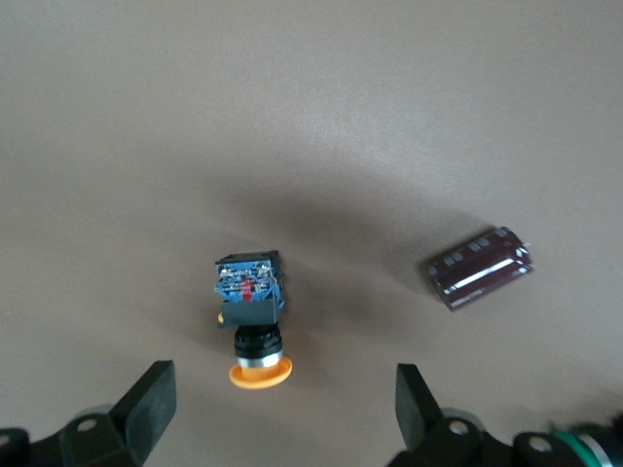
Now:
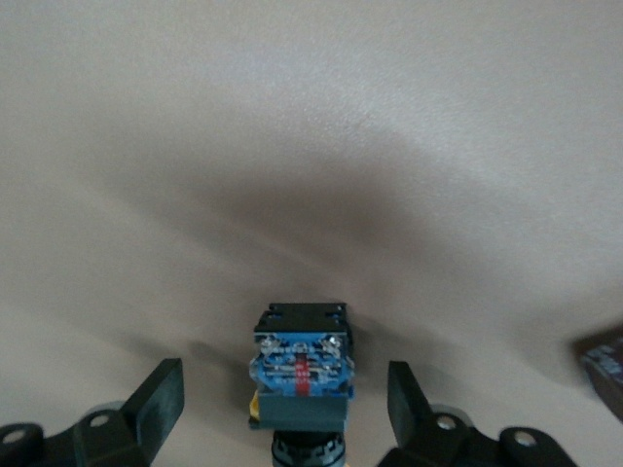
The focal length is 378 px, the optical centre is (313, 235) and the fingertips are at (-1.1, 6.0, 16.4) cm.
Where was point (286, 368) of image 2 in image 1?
[236, 285]
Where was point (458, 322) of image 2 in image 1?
[350, 255]
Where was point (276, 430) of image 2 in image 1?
[235, 327]
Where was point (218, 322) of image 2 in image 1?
[195, 267]
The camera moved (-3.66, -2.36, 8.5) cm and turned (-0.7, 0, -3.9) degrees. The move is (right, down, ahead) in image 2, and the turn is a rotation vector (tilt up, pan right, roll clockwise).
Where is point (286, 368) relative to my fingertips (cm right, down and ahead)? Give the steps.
Same point in image 1: (236, 285)
Lens distortion: small
Corrected for the turn = (236, 285) rotated by (0.7, 0, 3.9) degrees = (233, 275)
Shift in y = 275 − 368 = -93 px
Pixels from centre = 275 − 235 = 40 px
Depth = (focal length × move down − pixels from centre × move ahead) / shift = (378 × (-2.36) − 40 × 8.5) / (-93) = (-892.08 − 340) / (-93) = -1232.08 / (-93) = 13.2 cm
Right of the camera = (x − centre x) × depth / focal length = (286 − 313) × 13.2 / 378 = -0.9 cm
Down from the camera = (y − centre y) × depth / focal length = (368 − 235) × 13.2 / 378 = 4.6 cm
Offset = (right, down, depth) − fingertips = (-0.9, 4.6, 13.2) − (-1.1, 6.0, 16.4) = (0.2, -1.4, -3.2) cm
If I closed now, would that point be between the fingertips? maybe
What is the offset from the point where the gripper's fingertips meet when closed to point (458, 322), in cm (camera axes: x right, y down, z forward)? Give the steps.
Same point in image 1: (350, 255)
Lens distortion: small
Corrected for the turn = (350, 255) rotated by (0.7, 0, 3.9) degrees = (349, 253)
Shift in x = 349 − 458 = -109 px
Pixels from centre = 349 − 313 = 36 px
Depth = (focal length × move right − pixels from centre × move ahead) / shift = (378 × (-3.66) − 36 × 8.5) / (-109) = (-1383.48 − 306) / (-109) = -1689.48 / (-109) = 15.5 cm
Right of the camera = (x − centre x) × depth / focal length = (458 − 313) × 15.5 / 378 = 5.9 cm
Down from the camera = (y − centre y) × depth / focal length = (322 − 235) × 15.5 / 378 = 3.6 cm
Offset = (right, down, depth) − fingertips = (5.9, 3.6, 15.5) − (-1.1, 6.0, 16.4) = (7.0, -2.4, -0.9) cm
If I closed now, would that point be between the fingertips? no
